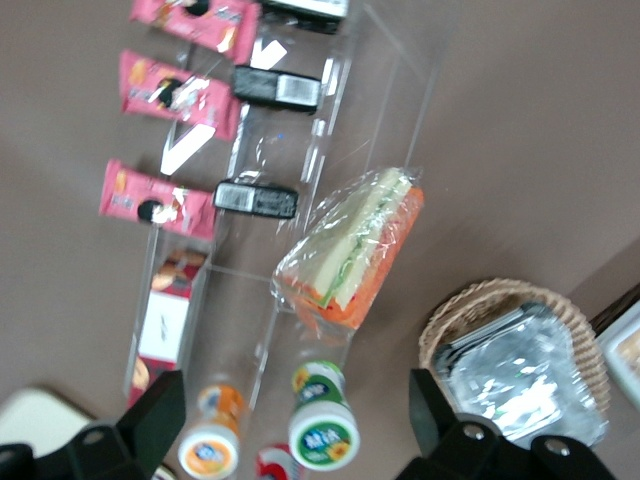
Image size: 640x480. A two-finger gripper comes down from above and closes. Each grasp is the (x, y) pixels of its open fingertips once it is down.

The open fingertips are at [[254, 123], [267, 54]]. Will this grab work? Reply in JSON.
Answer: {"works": true}

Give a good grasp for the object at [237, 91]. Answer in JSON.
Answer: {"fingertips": [[274, 122], [282, 61]]}

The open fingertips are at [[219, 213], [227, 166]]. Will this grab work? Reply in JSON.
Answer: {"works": true}

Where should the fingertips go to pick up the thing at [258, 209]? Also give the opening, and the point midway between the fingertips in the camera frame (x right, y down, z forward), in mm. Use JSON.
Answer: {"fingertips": [[243, 233], [254, 154]], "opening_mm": 76, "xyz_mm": [-71, -43, 365]}

